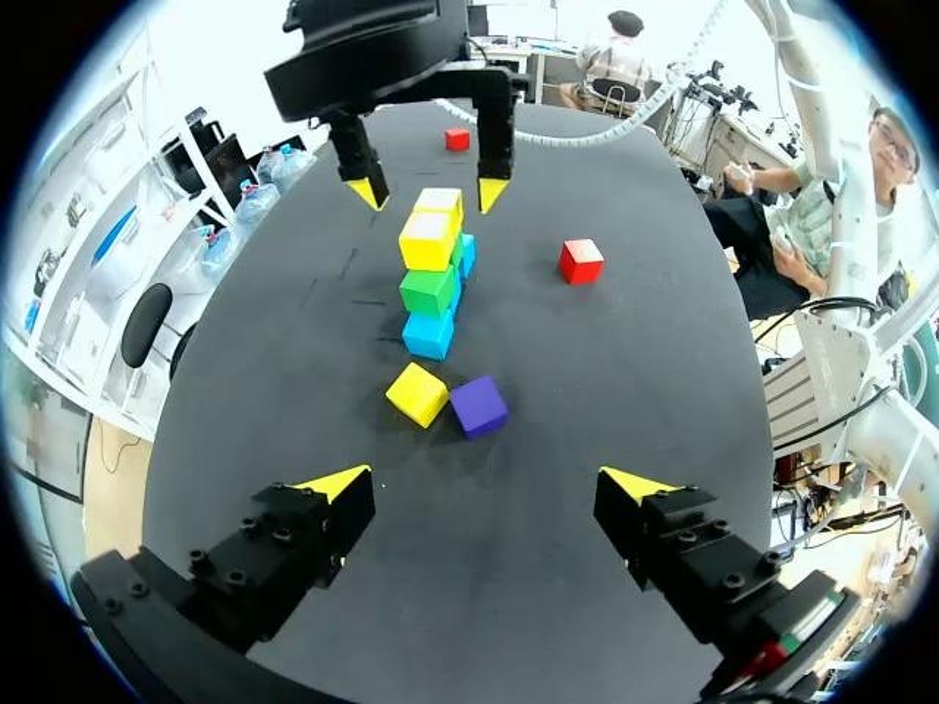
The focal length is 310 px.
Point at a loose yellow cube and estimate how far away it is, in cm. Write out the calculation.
Position in the image: (417, 393)
Edge pixels: (403, 414), (433, 376)
Size in the image = sqrt((433 - 403)^2 + (414 - 376)^2) = 48 px
Physical size: about 3.3 cm
Distance = focal length * physical size / size in the image = 310 * 3.3 / 48 = 21.3 cm
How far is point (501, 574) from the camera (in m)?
0.173
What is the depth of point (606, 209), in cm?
34.0
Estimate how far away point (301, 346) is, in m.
0.254
